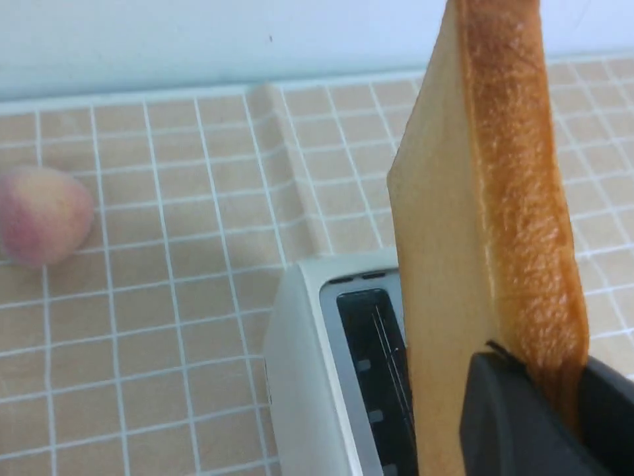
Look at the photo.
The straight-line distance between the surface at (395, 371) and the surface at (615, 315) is 362 mm.
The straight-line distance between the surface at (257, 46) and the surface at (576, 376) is 546 mm.
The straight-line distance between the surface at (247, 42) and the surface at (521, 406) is 550 mm.
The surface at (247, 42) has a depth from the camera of 588 mm.
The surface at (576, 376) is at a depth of 104 mm.
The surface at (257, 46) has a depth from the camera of 595 mm.
